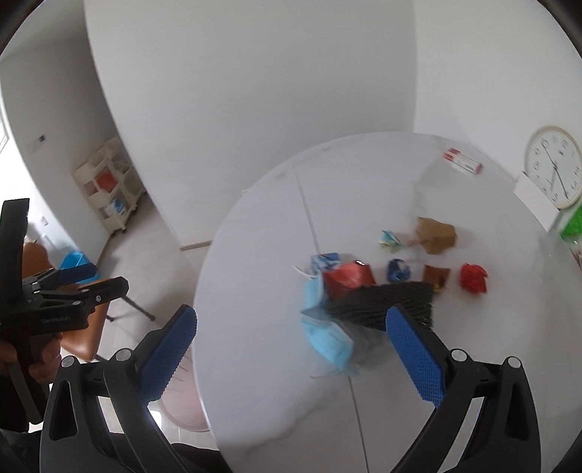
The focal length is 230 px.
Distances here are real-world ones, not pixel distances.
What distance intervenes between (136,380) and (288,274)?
1.214 feet

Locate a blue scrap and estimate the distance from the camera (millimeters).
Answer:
(398,269), 368 millimeters

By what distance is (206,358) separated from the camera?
0.320 meters

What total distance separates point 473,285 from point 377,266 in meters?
0.193

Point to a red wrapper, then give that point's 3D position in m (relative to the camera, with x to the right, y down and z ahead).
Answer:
(348,278), at (0.087, 0.063, 0.340)

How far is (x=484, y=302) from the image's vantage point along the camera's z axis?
305mm

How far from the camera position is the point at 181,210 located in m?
1.371

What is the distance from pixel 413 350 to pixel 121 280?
21.8 centimetres

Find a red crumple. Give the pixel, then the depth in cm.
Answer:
[474,278], 30.6 cm

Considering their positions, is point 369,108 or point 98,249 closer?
point 369,108

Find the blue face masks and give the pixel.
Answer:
(324, 332)

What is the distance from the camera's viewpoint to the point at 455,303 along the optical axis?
1.051ft

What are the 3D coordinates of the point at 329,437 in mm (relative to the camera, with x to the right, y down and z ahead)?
(52, 268, 217)

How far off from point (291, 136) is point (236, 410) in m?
1.184

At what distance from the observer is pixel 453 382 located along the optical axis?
0.162 ft

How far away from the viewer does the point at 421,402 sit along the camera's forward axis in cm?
22.5

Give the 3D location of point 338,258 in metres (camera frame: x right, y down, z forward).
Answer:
(0.084, 0.038, 0.403)

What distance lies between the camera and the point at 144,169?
3.652 feet

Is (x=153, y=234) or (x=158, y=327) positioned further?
(x=153, y=234)

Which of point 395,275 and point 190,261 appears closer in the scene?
point 395,275

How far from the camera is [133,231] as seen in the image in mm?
1901
